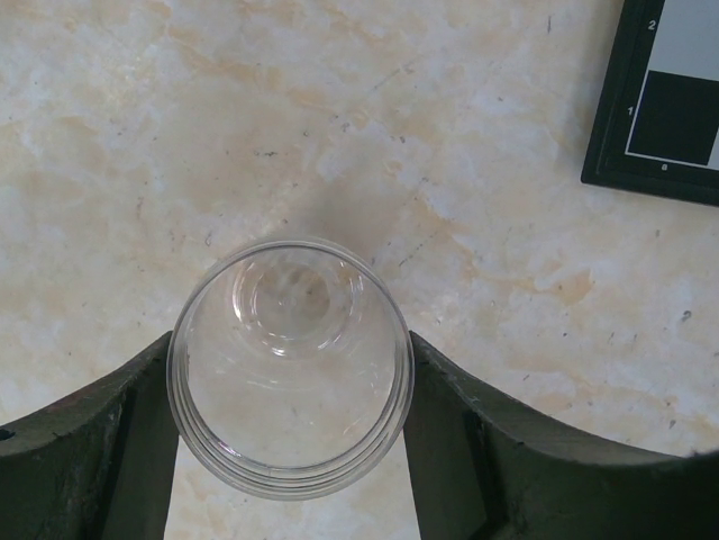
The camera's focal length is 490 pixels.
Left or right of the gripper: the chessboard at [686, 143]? Right
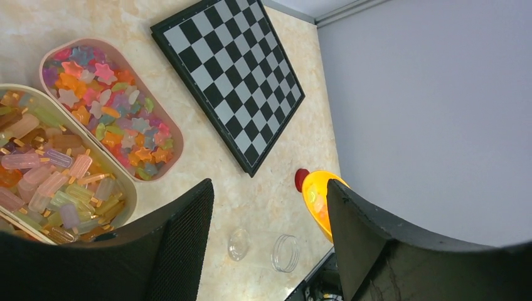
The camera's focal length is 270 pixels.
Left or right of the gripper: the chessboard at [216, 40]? Left
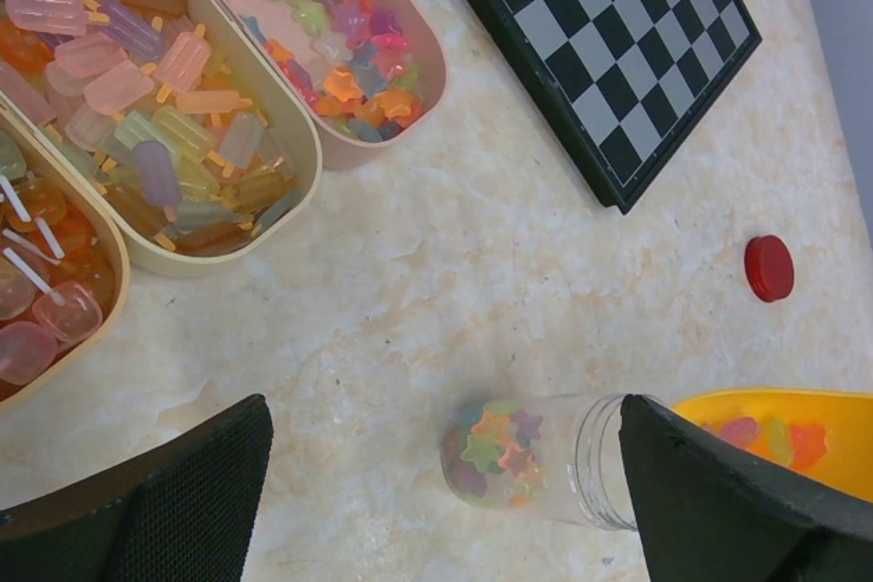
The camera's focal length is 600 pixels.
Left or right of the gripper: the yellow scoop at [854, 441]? Right
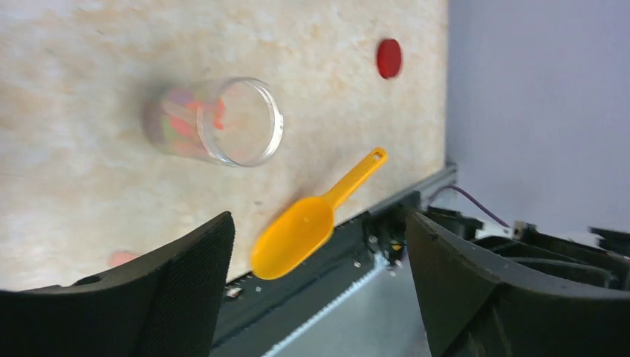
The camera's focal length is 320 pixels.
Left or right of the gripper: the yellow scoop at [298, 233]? Left
